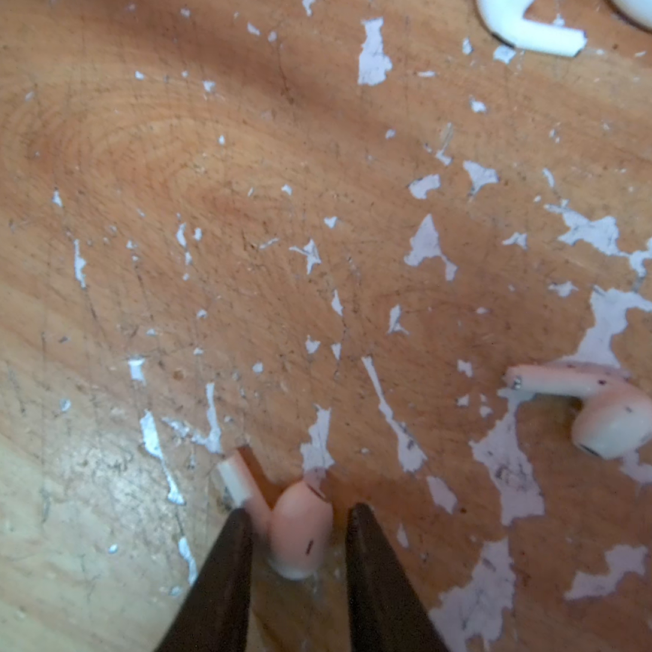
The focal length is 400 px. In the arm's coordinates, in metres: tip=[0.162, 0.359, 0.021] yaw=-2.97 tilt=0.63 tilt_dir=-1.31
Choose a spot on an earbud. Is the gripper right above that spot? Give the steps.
Earbud: at (619, 419)
Going straight down, the gripper lands at: (296, 525)
Error right in the image ≈ 0.072 m
Error up in the image ≈ 0.023 m
Image right, in the arm's axes = (cos(yaw), sin(yaw)) = (cos(-2.97), sin(-2.97)) = (-0.985, -0.171)
Image up, in the arm's axes = (-sin(yaw), cos(yaw)) = (0.171, -0.985)
Move = error right · image right + error up · image up = 0.072 · (-0.985, -0.171) + 0.023 · (0.171, -0.985) = (-0.067, -0.035) m
Target = tip + move = (0.162, 0.359) + (-0.067, -0.035) = (0.095, 0.324) m
Distance to move = √((-0.067)² + (-0.035)²) = 0.076 m
Lined up (within 0.02 m)? 0.076 ≥ 0.02, so no
